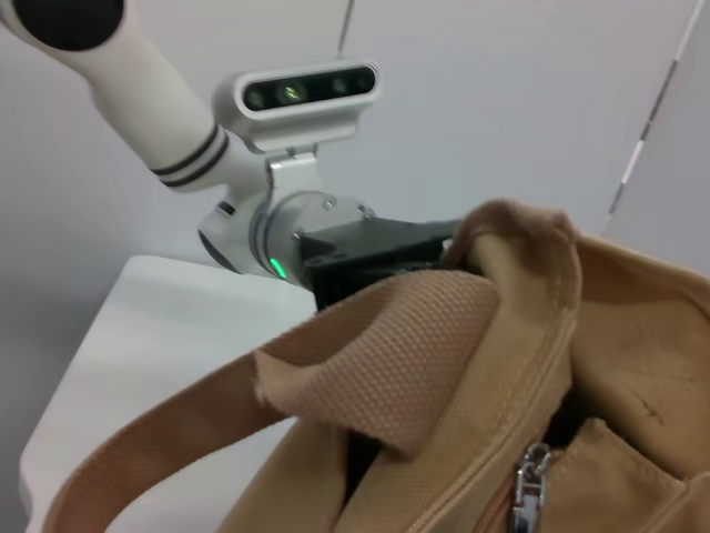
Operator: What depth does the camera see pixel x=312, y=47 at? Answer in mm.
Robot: 781 mm.
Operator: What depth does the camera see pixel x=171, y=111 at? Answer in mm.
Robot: 403 mm.
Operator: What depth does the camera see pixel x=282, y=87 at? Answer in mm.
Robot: 327 mm.
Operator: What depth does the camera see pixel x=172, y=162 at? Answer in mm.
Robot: 412 mm.
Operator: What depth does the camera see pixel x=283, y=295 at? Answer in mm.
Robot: 835 mm.
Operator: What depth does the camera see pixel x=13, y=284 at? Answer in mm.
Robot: 817 mm.
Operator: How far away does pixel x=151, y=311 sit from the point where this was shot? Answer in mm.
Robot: 727 mm.
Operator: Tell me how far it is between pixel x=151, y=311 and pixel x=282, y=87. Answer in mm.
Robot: 462 mm.
